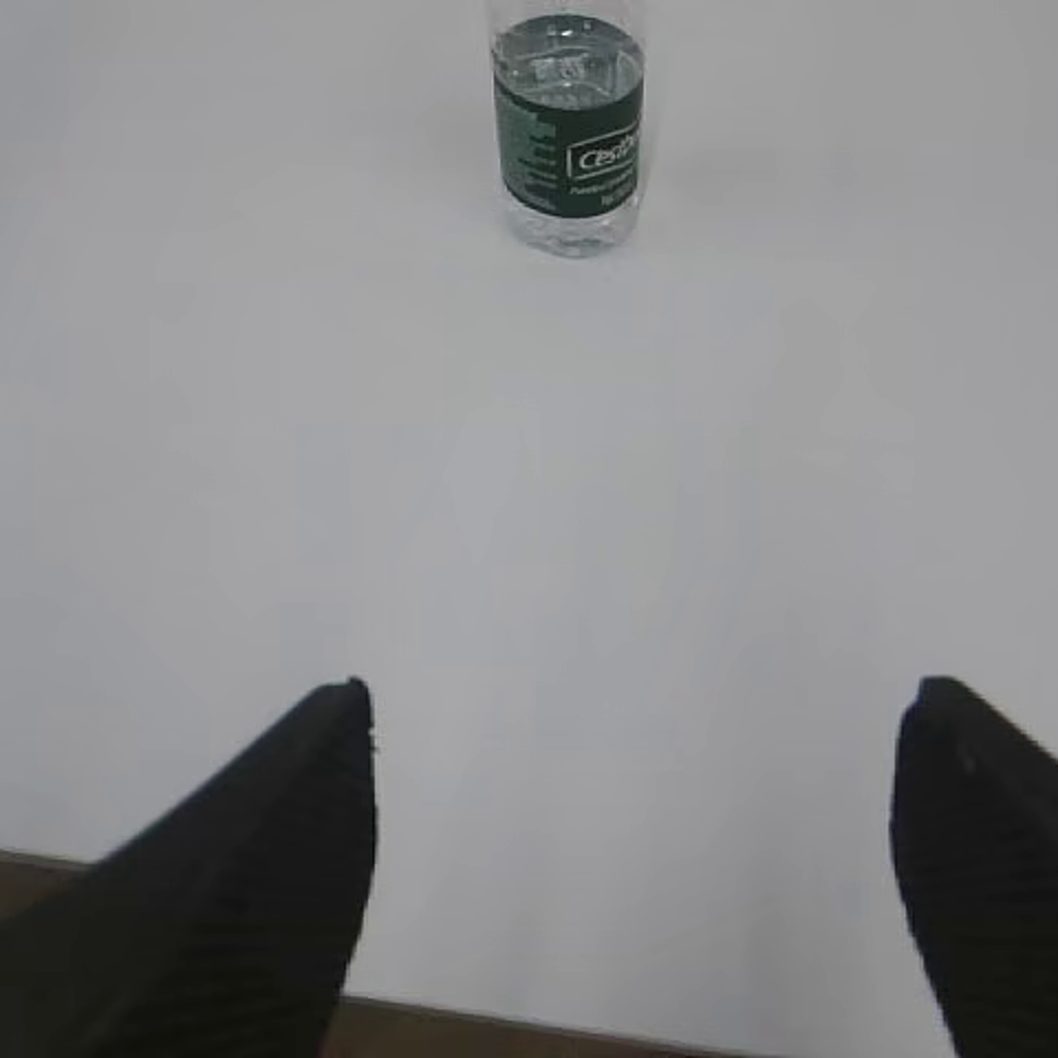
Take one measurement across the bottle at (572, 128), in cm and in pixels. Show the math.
Real size ≈ 5.8 cm
Opposite edges: (497, 128), (642, 128)
Size in pixels = 642 − 497 = 145 px
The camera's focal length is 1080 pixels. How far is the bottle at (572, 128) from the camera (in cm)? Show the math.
Distance from the camera = focal length × real size ÷ size in pixels = 1080 × 5.8 ÷ 145 = 43.2 cm
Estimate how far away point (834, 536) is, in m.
0.402
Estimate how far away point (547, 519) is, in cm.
40.1
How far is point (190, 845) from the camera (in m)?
0.084
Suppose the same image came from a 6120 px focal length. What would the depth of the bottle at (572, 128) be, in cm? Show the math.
Distance from the camera = focal length × real size ÷ size in pixels = 6120 × 5.8 ÷ 145 = 244.8 cm
